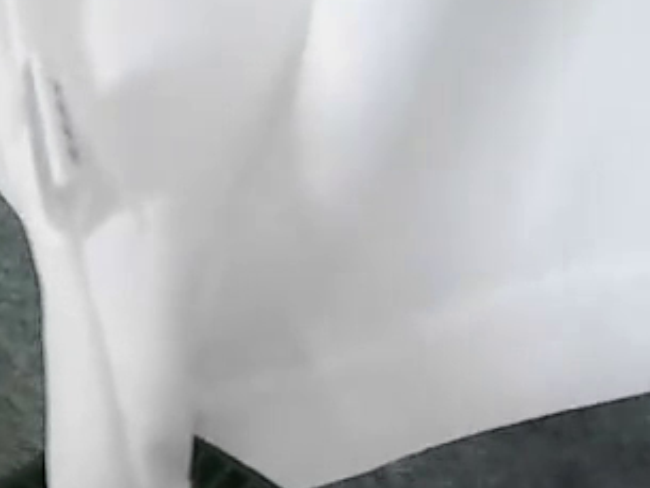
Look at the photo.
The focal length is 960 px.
how far away is the point at 495,391 from the camera in this shot
Answer in m. Digits only.
=> 0.165
The point at 226,71 — depth in m? Digits only.
=> 0.140
what's the real distance the point at 226,71 to the point at 139,3
Answer in m. Digits only.
=> 0.016
How far is the point at 337,96 from the point at 457,137 in m? Digits only.
=> 0.019
Ranking the point at 559,486 and the point at 337,96 by distance from the camera, which comes out farther?
=> point at 559,486
What depth would a depth sensor at the camera report for the point at 619,339 in m? Digits only.
=> 0.161
Estimate depth: the point at 457,137. Answer in m. Digits only.
=> 0.146
Using depth, how far is the point at 619,339 from the point at 559,486 in m? Digits only.
=> 0.039
